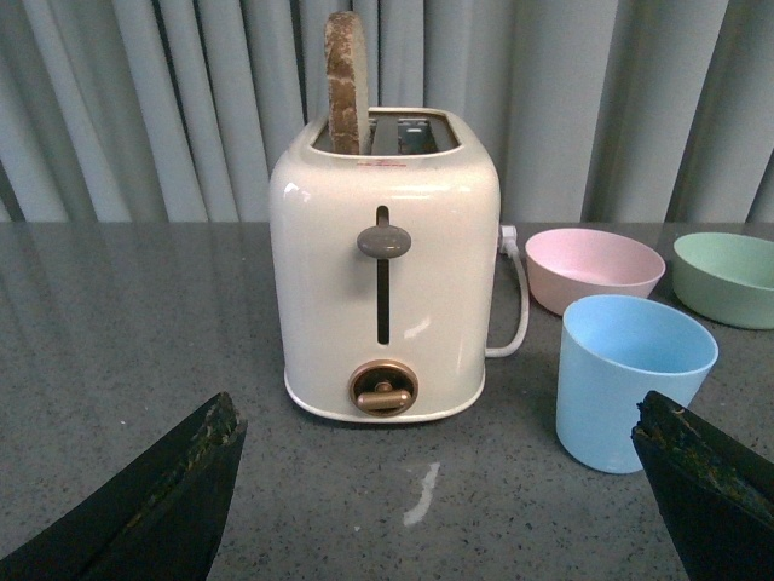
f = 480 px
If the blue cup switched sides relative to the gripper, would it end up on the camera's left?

yes

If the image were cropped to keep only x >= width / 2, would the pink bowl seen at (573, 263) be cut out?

no

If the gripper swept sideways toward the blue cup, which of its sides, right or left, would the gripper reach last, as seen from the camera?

right

